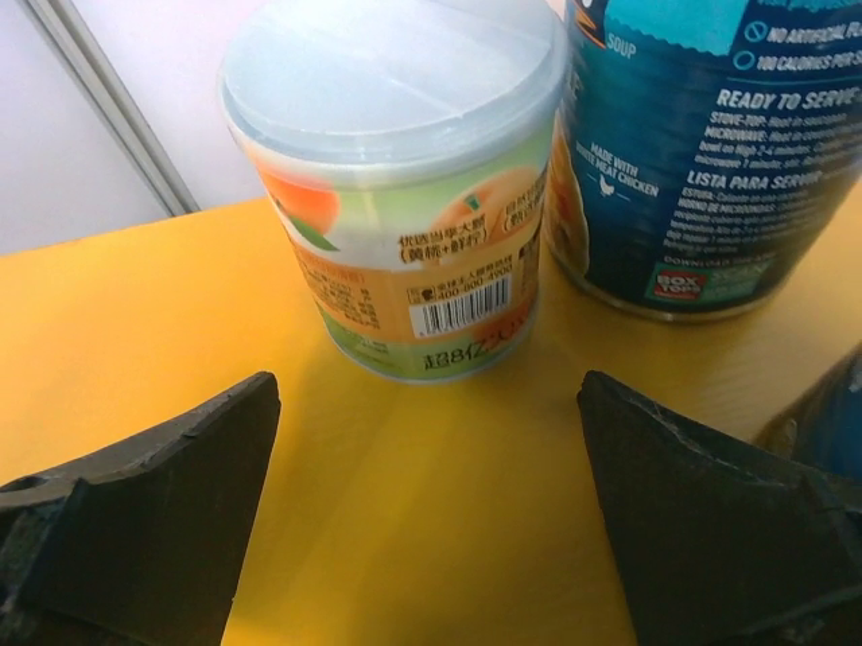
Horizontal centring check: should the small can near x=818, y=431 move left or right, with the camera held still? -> left
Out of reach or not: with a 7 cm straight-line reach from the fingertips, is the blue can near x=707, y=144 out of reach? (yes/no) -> yes
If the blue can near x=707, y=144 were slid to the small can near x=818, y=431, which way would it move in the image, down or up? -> down
